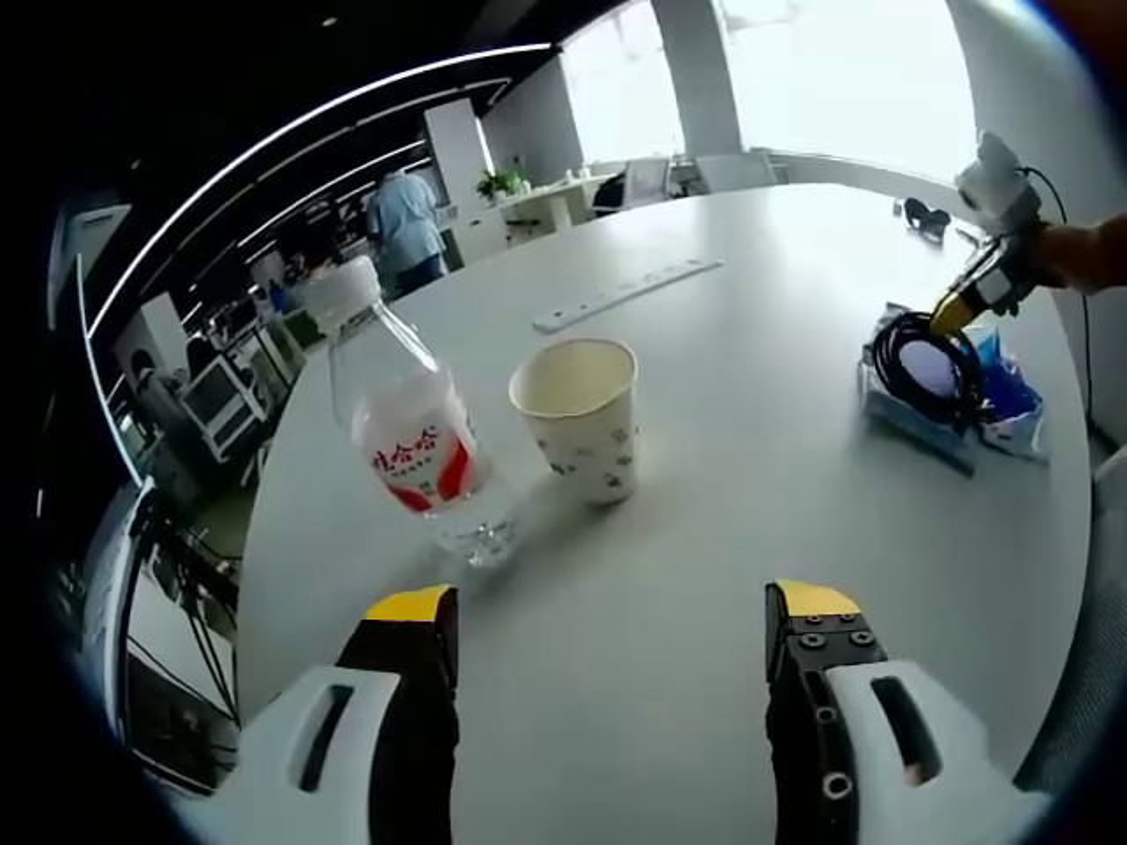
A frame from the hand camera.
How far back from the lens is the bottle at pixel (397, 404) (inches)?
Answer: 5.2 in.
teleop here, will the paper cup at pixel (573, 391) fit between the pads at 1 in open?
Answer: No.
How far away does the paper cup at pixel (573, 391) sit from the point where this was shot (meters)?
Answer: 0.220 m.
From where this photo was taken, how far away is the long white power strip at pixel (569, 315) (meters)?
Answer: 0.441 m.
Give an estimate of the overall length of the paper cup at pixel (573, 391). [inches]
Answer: 3.4 in.
